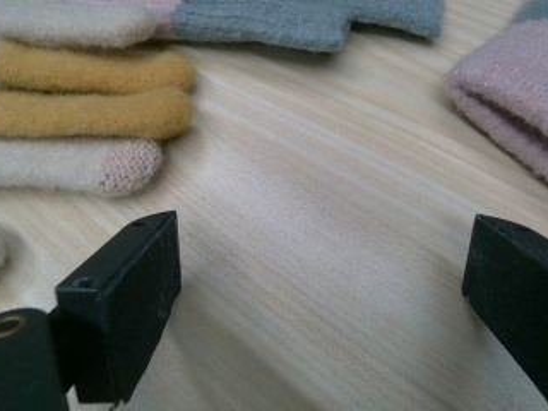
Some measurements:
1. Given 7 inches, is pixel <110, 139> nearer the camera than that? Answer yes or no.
Yes.
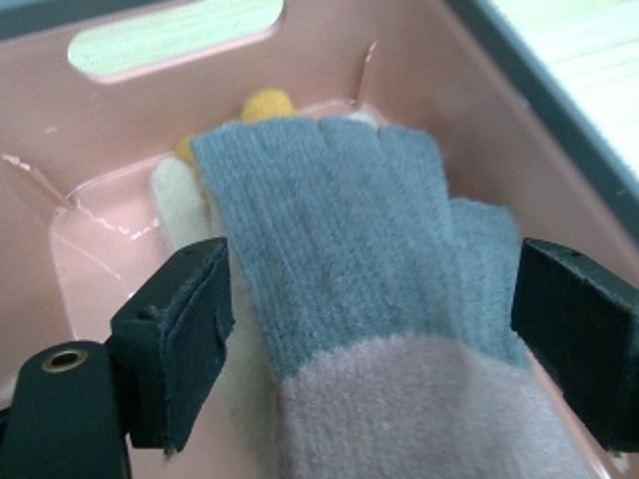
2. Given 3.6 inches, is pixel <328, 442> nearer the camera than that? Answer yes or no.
No.
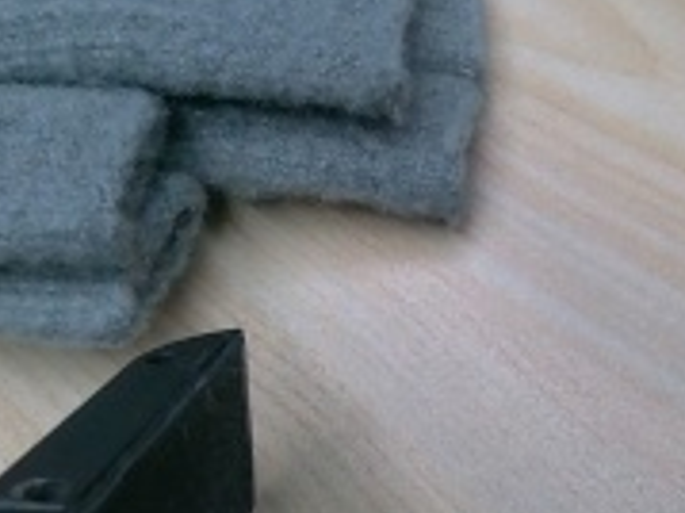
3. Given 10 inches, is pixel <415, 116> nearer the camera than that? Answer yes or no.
Yes.
